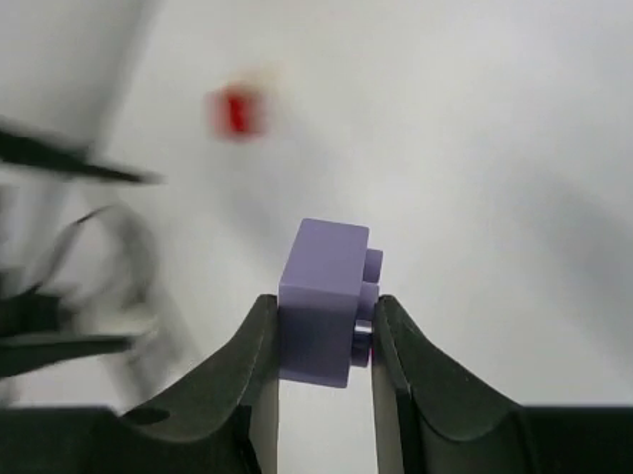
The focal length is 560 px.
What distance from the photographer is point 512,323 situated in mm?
378

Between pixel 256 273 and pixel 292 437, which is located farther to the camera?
pixel 256 273

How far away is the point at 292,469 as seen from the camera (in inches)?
20.53

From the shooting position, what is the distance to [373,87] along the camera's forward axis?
1.520 feet

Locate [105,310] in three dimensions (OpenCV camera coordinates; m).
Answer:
(-0.269, 0.094, 0.728)

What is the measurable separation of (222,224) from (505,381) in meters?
0.337

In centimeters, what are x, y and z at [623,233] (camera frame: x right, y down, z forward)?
(18.5, -0.2, 33.0)

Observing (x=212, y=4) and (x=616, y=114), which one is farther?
(x=212, y=4)

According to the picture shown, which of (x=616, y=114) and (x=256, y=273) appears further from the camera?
(x=256, y=273)

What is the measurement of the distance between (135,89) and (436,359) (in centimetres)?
72.1

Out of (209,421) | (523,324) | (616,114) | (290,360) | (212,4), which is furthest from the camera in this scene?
(212,4)

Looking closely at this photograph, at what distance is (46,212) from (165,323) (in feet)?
1.193

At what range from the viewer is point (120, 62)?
861mm

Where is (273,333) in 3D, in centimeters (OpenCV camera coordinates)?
(-0.9, 2.0, 11.7)

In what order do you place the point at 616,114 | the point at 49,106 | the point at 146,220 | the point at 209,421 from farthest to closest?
1. the point at 49,106
2. the point at 146,220
3. the point at 616,114
4. the point at 209,421

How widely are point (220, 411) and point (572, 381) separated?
33.3 centimetres

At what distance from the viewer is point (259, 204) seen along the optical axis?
0.561m

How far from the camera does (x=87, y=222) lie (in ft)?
2.628

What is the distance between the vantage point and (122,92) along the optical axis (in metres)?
0.760

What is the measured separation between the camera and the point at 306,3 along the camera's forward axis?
51.9cm

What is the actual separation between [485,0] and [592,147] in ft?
0.444

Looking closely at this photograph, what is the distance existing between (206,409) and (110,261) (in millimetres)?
718

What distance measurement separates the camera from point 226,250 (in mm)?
595
